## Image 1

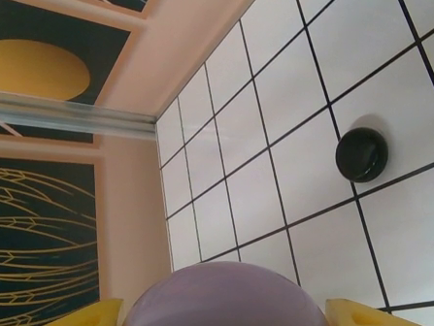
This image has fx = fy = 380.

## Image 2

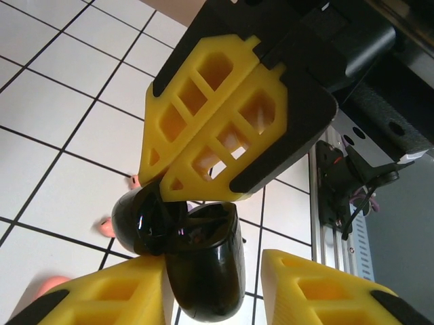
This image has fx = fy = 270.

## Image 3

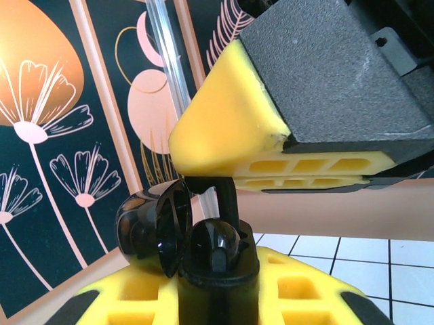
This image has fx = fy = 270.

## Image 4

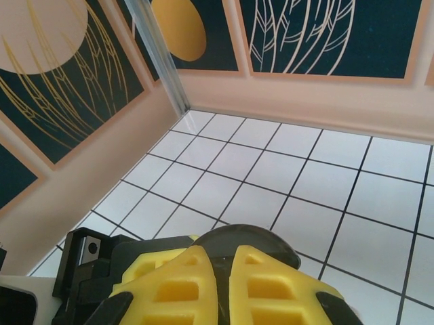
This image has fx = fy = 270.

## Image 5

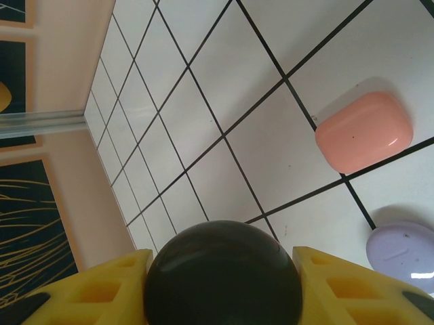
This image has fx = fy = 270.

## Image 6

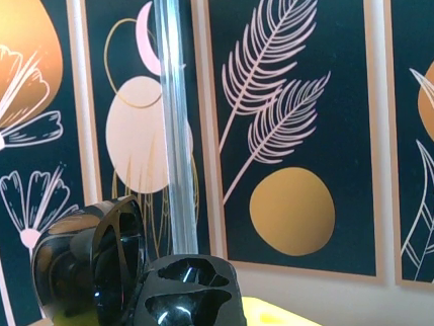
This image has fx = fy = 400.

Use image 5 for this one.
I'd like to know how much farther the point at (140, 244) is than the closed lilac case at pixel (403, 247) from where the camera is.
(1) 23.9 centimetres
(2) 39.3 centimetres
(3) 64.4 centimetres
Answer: (2) 39.3 centimetres
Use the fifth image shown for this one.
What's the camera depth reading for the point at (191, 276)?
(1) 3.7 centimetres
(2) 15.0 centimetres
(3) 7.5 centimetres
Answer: (3) 7.5 centimetres
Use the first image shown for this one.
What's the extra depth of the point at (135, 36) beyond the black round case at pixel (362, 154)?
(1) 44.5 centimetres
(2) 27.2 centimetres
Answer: (2) 27.2 centimetres
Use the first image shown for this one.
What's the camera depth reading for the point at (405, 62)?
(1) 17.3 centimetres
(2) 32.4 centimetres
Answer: (2) 32.4 centimetres
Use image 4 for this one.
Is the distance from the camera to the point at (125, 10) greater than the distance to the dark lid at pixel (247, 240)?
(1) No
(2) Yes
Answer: (2) Yes
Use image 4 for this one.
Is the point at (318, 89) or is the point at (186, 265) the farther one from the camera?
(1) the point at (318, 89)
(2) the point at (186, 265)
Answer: (1) the point at (318, 89)
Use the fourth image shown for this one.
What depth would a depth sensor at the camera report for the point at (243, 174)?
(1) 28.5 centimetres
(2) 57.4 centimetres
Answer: (2) 57.4 centimetres
